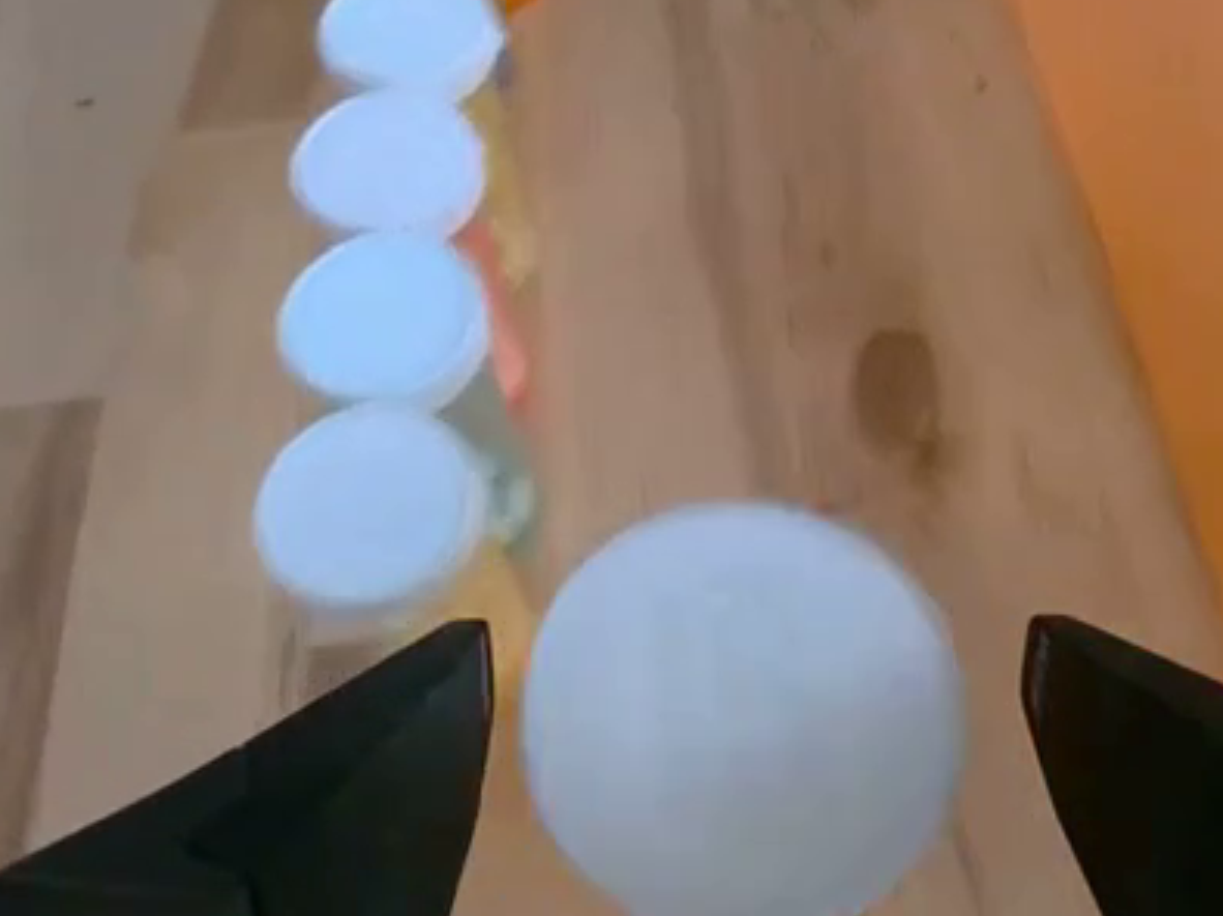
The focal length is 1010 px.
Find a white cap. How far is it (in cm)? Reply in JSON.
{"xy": [389, 172], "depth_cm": 14.2}
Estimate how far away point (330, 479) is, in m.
0.119
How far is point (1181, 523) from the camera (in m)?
0.178
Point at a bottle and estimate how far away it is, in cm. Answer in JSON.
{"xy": [377, 498], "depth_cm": 11.8}
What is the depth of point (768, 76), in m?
0.229
